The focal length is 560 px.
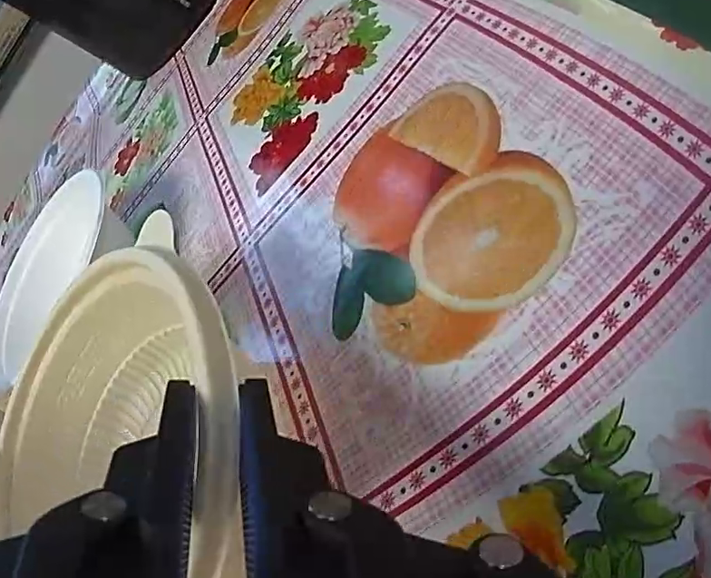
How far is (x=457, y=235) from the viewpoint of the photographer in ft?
0.489

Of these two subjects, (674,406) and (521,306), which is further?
(521,306)

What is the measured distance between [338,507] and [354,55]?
0.618 ft

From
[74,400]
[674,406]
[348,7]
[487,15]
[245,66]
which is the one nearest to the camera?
[674,406]

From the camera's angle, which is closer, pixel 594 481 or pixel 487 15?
pixel 594 481

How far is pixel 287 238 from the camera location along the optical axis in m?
0.202

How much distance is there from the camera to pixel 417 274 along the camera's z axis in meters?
0.154

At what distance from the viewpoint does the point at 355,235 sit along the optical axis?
17.7 centimetres

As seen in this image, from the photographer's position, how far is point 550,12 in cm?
15.2

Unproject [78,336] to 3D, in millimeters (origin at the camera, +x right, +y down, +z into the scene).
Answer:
(-101, 19, 188)

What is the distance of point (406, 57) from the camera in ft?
0.632

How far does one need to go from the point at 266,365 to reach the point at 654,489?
128 mm

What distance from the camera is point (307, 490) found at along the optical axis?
8.7cm

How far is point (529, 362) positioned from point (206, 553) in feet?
0.257

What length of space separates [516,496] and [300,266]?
0.110m

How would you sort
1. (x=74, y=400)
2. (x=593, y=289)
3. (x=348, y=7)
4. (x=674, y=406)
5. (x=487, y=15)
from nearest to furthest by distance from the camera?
(x=674, y=406) → (x=593, y=289) → (x=487, y=15) → (x=74, y=400) → (x=348, y=7)

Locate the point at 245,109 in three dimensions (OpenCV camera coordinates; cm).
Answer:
(-5.3, -9.0, 26.6)

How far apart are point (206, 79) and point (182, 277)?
0.759 feet

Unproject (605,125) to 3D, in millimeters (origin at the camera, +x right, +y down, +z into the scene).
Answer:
(66, -39, 128)

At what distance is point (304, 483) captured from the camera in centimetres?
8.8

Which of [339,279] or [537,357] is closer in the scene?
[537,357]

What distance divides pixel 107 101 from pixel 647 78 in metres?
0.502

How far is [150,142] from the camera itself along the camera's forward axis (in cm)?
35.1
